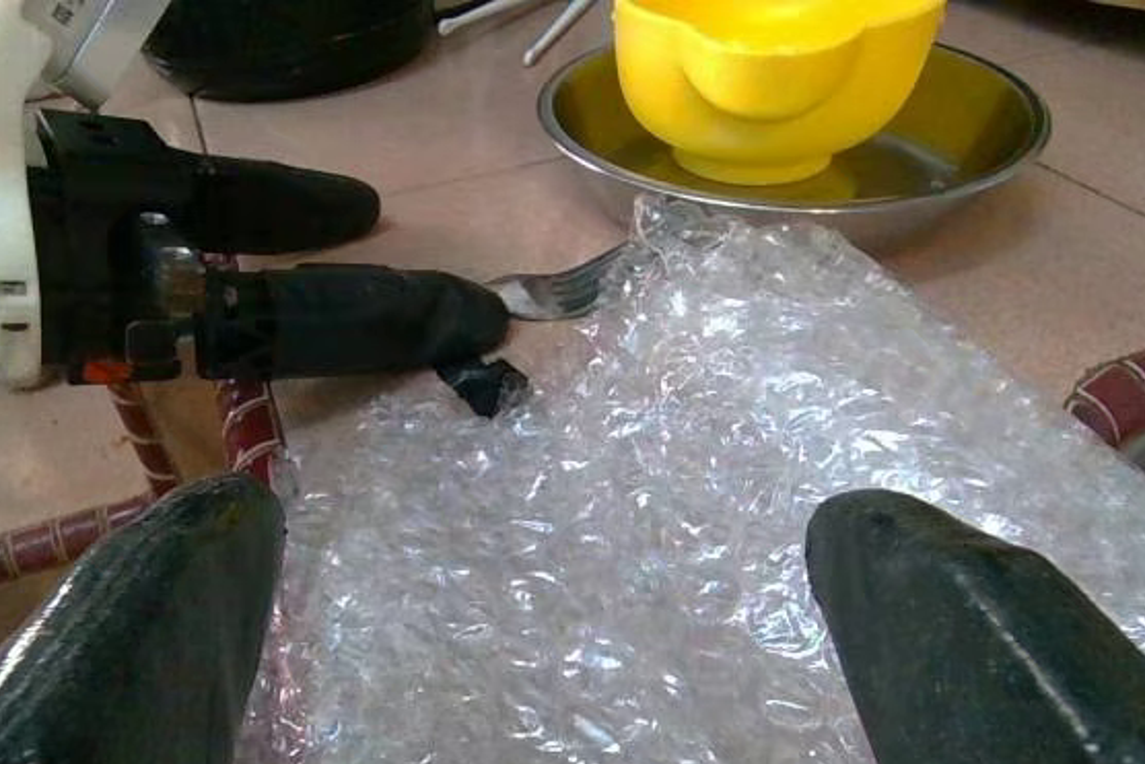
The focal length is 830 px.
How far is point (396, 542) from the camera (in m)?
0.165
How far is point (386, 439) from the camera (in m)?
0.210
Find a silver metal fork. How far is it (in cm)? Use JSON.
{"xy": [565, 293], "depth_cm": 26.2}
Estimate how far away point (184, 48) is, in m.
0.385
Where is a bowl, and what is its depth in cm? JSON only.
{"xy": [756, 87], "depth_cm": 23.7}
